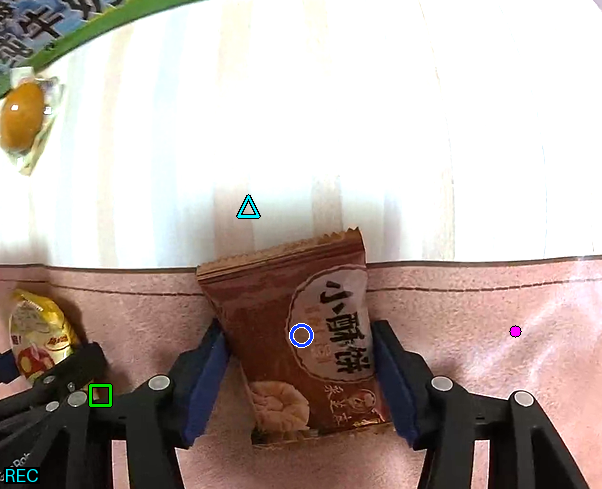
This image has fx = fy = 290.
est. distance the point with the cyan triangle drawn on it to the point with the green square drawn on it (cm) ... 13
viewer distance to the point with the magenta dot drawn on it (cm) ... 11
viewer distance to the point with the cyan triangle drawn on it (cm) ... 11
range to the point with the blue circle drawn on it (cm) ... 10
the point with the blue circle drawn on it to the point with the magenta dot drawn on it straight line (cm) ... 10
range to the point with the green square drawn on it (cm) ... 12
